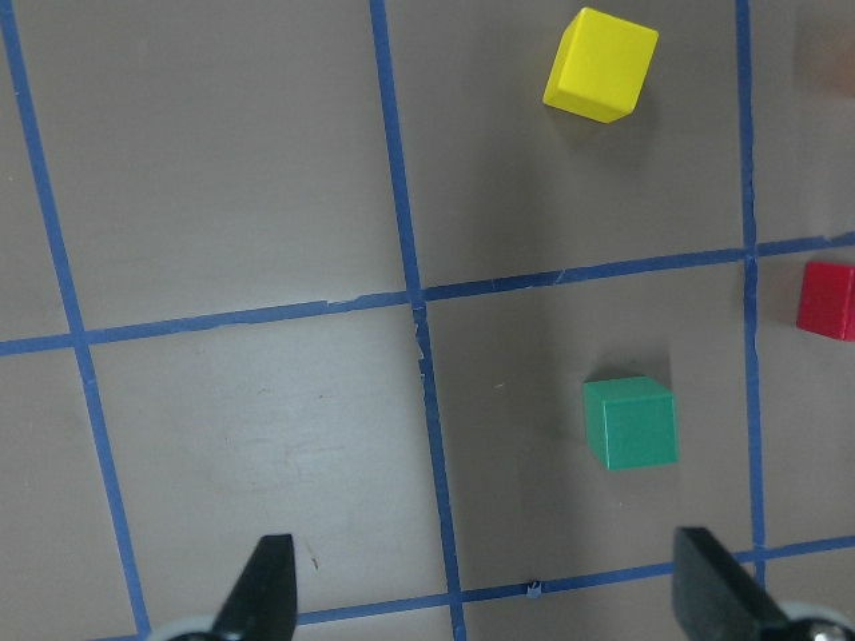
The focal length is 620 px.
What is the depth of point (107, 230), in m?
0.427
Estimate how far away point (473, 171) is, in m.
0.430
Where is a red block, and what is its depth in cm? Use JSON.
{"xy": [826, 310], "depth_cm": 42.9}
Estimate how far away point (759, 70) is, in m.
0.427
